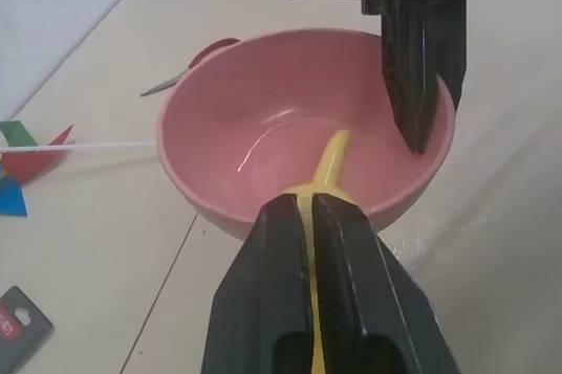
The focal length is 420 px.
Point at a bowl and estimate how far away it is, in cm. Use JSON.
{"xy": [247, 123], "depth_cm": 22.2}
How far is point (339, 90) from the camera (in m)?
0.218
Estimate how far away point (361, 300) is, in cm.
6.0
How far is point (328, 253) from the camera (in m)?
0.075
